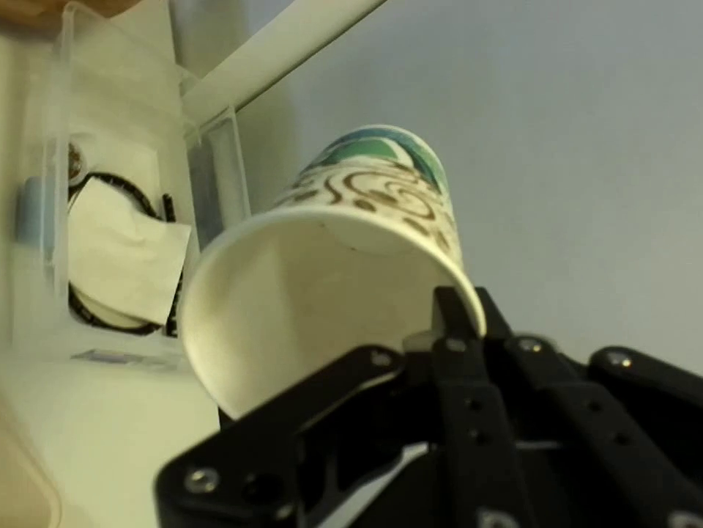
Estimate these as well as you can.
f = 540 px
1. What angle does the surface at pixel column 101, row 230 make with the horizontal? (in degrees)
Approximately 7°
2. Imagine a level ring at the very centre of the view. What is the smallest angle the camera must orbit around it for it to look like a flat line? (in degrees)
Approximately 28°
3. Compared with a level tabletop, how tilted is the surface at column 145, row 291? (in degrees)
Approximately 17°
